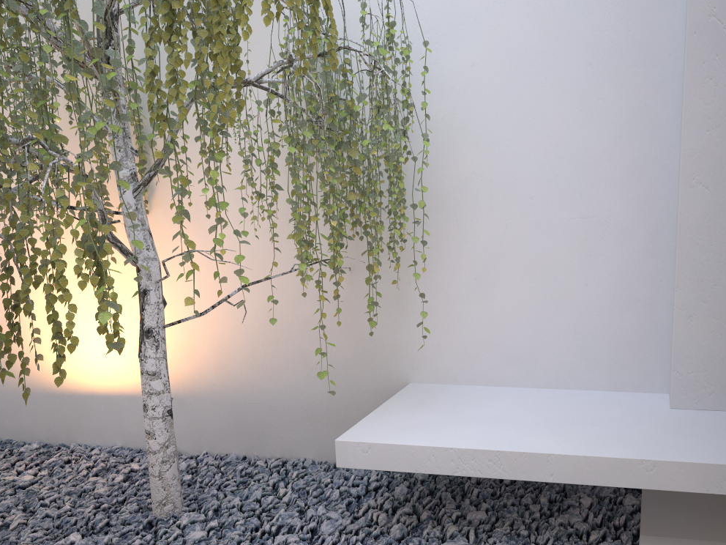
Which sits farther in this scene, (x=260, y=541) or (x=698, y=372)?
(x=260, y=541)

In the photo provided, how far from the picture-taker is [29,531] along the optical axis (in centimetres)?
274

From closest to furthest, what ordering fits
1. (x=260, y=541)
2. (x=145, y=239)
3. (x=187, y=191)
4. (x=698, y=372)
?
(x=187, y=191) → (x=698, y=372) → (x=260, y=541) → (x=145, y=239)

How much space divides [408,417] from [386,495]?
0.45 metres

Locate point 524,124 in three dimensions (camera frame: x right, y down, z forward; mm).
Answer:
(632, -611, 2486)

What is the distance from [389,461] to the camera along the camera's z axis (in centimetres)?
216

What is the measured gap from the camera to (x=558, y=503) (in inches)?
92.8

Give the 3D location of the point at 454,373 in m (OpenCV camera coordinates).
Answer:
(0.40, 0.45, 2.75)

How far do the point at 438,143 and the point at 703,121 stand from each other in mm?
1090

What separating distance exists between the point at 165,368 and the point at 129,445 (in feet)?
3.54

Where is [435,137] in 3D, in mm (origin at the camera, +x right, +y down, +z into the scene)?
(292, -570, 2660)

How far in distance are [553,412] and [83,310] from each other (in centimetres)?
248

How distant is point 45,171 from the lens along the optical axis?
70.0 inches

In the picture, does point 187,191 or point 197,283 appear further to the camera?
point 197,283

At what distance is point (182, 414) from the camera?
341 cm

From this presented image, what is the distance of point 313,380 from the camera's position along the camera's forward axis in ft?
10.1

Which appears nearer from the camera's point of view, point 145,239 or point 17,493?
point 145,239

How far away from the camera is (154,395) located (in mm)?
2693

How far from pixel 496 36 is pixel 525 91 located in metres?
0.24

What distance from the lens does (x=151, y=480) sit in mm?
2738

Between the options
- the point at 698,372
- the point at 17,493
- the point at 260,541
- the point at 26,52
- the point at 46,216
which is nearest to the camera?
the point at 46,216

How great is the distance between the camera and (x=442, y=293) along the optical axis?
2.73 metres

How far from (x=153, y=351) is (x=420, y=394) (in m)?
1.04
